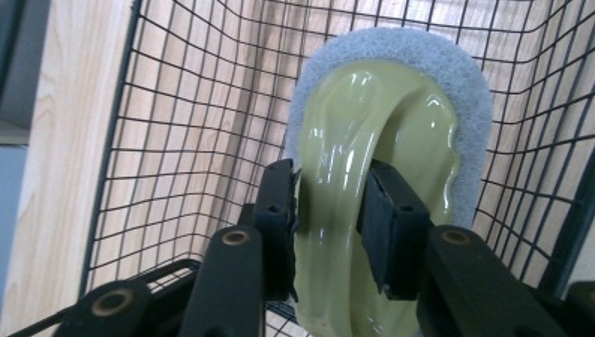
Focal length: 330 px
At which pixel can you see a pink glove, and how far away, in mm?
I can't answer that: there isn't a pink glove in the photo.

